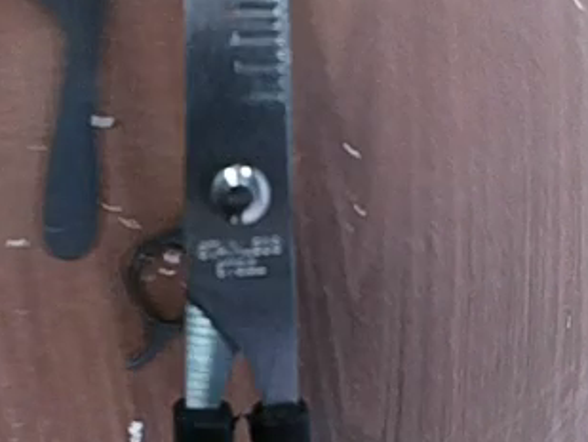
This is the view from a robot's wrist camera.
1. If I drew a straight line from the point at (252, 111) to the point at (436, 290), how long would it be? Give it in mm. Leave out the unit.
195
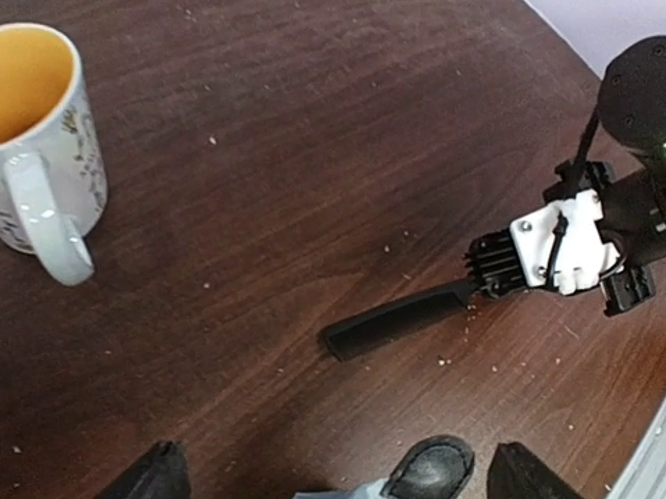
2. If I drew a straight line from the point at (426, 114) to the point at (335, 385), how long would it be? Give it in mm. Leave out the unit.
254
